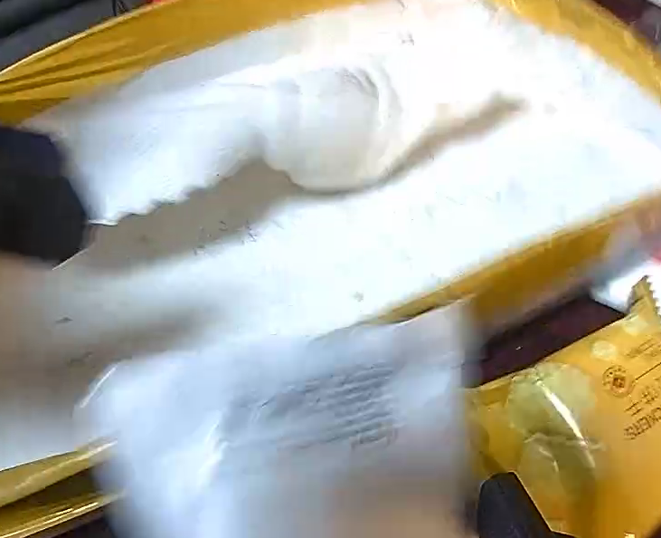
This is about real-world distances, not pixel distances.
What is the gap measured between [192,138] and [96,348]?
98 mm

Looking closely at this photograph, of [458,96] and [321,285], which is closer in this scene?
[321,285]

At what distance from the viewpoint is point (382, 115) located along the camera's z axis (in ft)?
0.732

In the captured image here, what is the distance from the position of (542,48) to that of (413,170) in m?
0.112

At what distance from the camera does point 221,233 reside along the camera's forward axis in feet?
0.635

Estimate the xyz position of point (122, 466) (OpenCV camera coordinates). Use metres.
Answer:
(-0.037, 0.034, 0.090)

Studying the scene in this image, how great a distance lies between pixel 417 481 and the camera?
0.106 metres

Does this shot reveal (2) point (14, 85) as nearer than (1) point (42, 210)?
No

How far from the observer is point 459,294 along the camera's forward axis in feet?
0.421

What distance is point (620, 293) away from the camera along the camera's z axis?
16.9cm

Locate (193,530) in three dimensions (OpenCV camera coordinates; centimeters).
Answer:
(-2.5, 4.7, 9.1)

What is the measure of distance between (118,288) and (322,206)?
0.250ft

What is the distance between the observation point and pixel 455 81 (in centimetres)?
23.9

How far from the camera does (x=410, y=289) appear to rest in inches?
6.75

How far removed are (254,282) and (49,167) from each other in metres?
0.087

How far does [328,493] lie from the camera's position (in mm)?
100

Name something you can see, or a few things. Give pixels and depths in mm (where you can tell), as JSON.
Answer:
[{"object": "blurred white plastic packet", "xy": [299, 481]}, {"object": "yellow snack bag", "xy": [589, 427], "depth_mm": 125}]

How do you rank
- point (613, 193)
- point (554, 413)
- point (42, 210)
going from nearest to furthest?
point (42, 210) → point (554, 413) → point (613, 193)
